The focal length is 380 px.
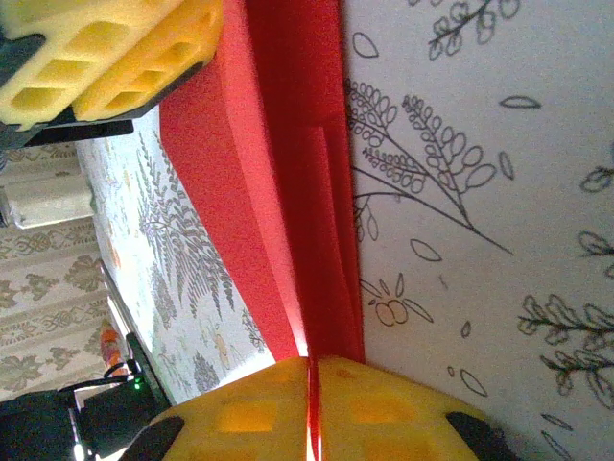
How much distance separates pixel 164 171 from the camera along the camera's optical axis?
0.184 m

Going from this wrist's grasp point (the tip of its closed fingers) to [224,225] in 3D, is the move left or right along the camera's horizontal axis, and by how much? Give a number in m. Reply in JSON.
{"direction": "left", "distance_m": 0.032}

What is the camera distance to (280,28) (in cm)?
7.7

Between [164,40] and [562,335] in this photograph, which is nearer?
[562,335]

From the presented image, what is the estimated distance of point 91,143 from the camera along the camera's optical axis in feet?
1.223

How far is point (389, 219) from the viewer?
0.070 metres

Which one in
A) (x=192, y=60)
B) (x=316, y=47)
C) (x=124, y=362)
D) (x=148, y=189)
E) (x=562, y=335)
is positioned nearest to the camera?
(x=562, y=335)

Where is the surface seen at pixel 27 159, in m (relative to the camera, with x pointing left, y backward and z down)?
(0.409, -0.536, -0.102)

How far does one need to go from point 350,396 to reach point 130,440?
397 mm

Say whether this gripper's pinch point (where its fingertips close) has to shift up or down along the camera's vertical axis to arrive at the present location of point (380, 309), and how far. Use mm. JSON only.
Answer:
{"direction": "up", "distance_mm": 19}

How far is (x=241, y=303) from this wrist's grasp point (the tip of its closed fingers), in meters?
0.056

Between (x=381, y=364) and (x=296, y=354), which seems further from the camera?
(x=296, y=354)

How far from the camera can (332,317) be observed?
8.8 centimetres

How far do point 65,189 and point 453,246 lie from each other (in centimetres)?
50.3

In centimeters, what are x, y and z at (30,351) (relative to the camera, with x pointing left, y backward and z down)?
(46.5, -61.5, 20.1)

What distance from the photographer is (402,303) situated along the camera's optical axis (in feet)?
0.238

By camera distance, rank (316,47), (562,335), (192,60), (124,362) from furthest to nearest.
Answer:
(124,362)
(192,60)
(316,47)
(562,335)

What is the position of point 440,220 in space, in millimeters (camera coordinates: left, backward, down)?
(-21, -61, -2)

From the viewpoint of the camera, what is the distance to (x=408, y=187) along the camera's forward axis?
0.065m

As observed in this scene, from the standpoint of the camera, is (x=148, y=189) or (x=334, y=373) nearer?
(x=334, y=373)

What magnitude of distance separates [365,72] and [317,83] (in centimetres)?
1.3

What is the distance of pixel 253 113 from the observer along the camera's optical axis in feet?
0.310

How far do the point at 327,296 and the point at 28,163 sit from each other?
0.621 m

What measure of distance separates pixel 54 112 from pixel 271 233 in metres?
0.062

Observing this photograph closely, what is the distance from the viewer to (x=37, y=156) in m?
0.542

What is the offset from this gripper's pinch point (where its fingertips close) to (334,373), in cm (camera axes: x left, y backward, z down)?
(-0.4, 1.4, -0.5)
